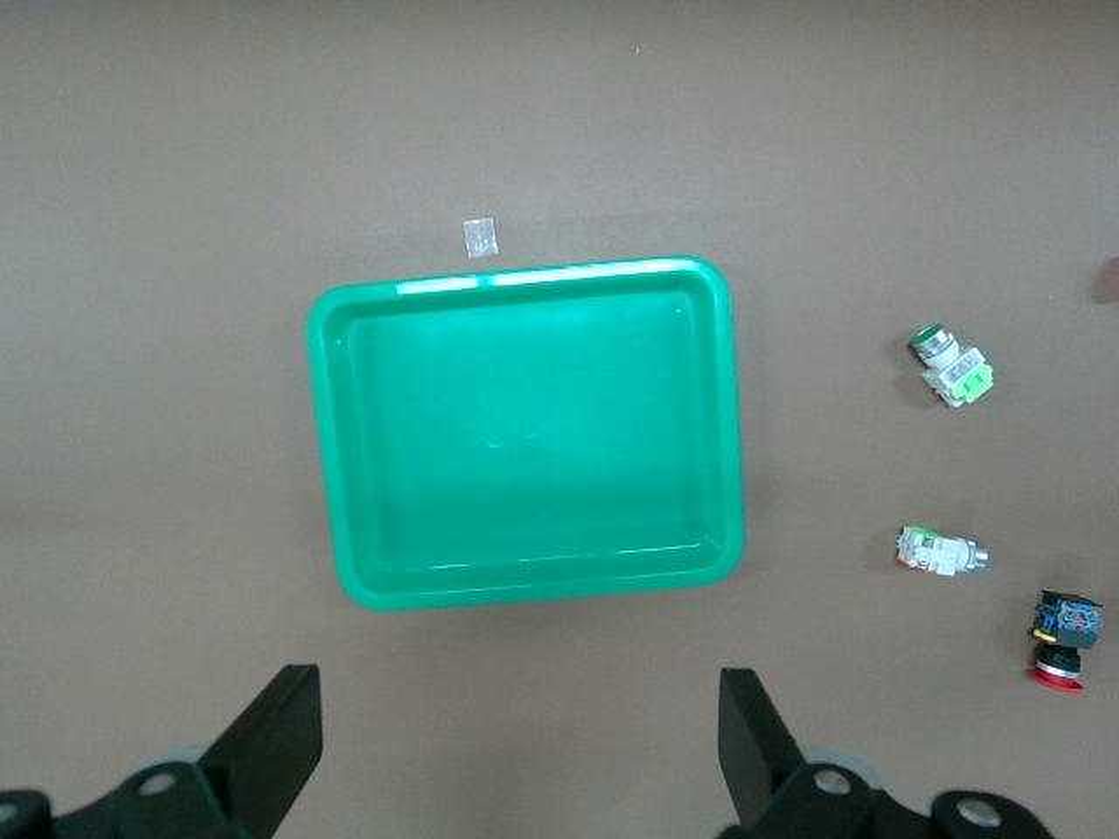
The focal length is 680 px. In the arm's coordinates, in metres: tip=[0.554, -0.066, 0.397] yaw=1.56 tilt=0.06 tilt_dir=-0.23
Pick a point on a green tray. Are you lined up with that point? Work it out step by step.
Green tray: at (527, 439)
Where the gripper would land: (559, 432)
Error right in the image ~ -0.027 m
Error up in the image ~ -0.006 m
Image right, in the arm's axes = (cos(yaw), sin(yaw)) = (cos(1.56), sin(1.56)) = (0.011, 1.000)
Image up, in the arm's axes = (-sin(yaw), cos(yaw)) = (-1.000, 0.011)
Move = error right * image right + error up * image up = -0.027 * (0.011, 1.000) + (-0.006) * (-1.000, 0.011) = (0.006, -0.027) m
New position = tip + move = (0.554, -0.066) + (0.006, -0.027) = (0.560, -0.093) m
Length of the move = sqrt(0.006**2 + (-0.027)**2) = 0.028 m
Lined up (within 0.02 m)? 0.028 >= 0.02, so no
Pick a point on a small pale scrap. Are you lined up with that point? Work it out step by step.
Small pale scrap: at (479, 235)
Where the gripper would land: (559, 432)
Error right in the image ~ -0.062 m
Error up in the image ~ 0.162 m
Image right, in the arm's axes = (cos(yaw), sin(yaw)) = (cos(1.56), sin(1.56)) = (0.011, 1.000)
Image up, in the arm's axes = (-sin(yaw), cos(yaw)) = (-1.000, 0.011)
Move = error right * image right + error up * image up = -0.062 * (0.011, 1.000) + 0.162 * (-1.000, 0.011) = (-0.163, -0.060) m
New position = tip + move = (0.554, -0.066) + (-0.163, -0.060) = (0.391, -0.126) m
Length of the move = sqrt((-0.163)**2 + (-0.060)**2) = 0.174 m
Lined up (within 0.02 m)? 0.174 >= 0.02, so no
